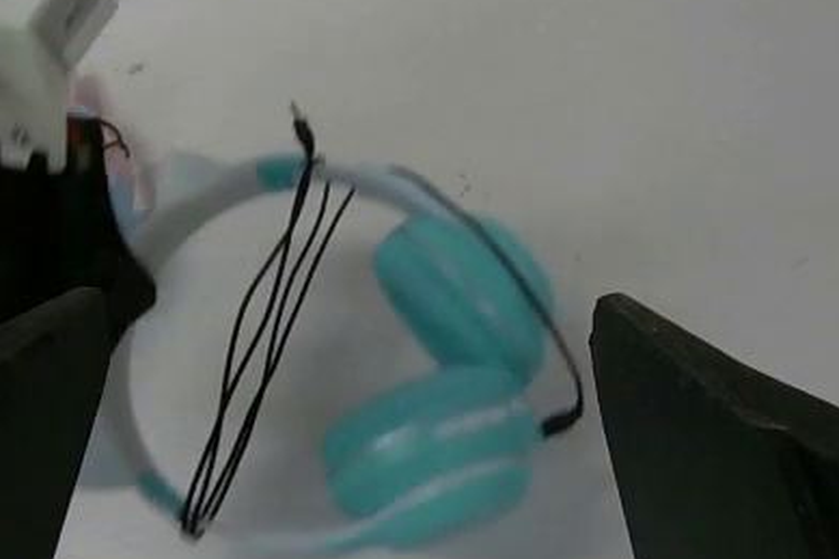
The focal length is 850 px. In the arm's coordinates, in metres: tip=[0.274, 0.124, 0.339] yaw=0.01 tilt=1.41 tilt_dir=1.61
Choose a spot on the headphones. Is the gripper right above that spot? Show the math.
Headphones: pixel (430, 458)
Going straight down, the gripper lands at: (479, 521)
Error right in the image ~ -0.015 m
Error up in the image ~ 0.019 m
Image right, in the arm's axes = (cos(yaw), sin(yaw)) = (cos(0.01), sin(0.01)) = (1.000, 0.010)
Image up, in the arm's axes = (-sin(yaw), cos(yaw)) = (-0.010, 1.000)
Move = error right * image right + error up * image up = -0.015 * (1.000, 0.010) + 0.019 * (-0.010, 1.000) = (-0.015, 0.019) m
New position = tip + move = (0.274, 0.124) + (-0.015, 0.019) = (0.259, 0.143) m
Length of the move = sqrt((-0.015)**2 + 0.019**2) = 0.024 m
Lined up (within 0.02 m)? 0.024 >= 0.02, so no
